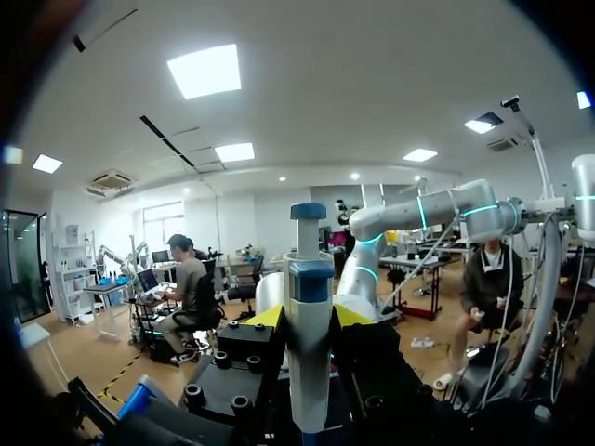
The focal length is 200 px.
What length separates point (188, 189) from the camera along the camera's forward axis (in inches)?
150.83

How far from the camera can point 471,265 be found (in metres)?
1.139

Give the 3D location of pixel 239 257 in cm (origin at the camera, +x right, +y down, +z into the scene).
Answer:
(-145.3, 53.9, 404.7)

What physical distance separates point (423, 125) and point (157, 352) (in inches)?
185.68

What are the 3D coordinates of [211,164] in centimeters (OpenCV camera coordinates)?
(-175.0, -124.4, 316.1)

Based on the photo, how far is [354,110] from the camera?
6.835 ft

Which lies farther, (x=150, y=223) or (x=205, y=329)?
(x=150, y=223)

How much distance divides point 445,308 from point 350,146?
305.3 cm

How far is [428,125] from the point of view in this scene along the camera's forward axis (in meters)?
2.300

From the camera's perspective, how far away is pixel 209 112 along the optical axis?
1.703 metres

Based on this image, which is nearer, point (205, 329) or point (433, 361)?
point (433, 361)

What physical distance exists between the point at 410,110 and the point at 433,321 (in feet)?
8.862

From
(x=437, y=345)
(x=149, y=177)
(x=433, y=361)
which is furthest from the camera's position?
(x=149, y=177)

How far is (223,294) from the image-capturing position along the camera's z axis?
136.10 inches

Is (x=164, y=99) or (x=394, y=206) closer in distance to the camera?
(x=394, y=206)

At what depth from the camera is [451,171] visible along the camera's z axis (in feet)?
15.443

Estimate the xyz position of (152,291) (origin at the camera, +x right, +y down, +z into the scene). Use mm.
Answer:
(-1560, 593, 1482)

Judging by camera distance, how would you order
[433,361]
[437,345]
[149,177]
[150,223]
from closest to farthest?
[433,361]
[437,345]
[149,177]
[150,223]

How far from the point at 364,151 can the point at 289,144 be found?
152.8 centimetres

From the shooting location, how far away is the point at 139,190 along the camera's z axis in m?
3.079

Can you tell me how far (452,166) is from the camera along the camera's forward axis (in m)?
4.298

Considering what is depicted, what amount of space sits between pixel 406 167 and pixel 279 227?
12.043 feet

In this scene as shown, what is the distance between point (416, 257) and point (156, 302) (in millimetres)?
3023
